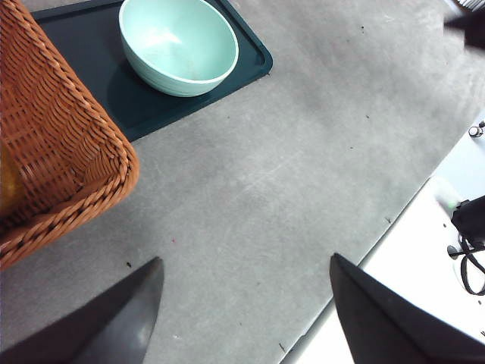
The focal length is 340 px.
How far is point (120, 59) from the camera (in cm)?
37.1
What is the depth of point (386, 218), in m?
0.446
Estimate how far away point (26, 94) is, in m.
0.295
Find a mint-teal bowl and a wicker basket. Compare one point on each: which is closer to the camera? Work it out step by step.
Mint-teal bowl: at (180, 47), depth ≈ 40.3 cm
Wicker basket: at (76, 162), depth ≈ 29.3 cm
Comparison: 29.3 < 40.3
Answer: wicker basket
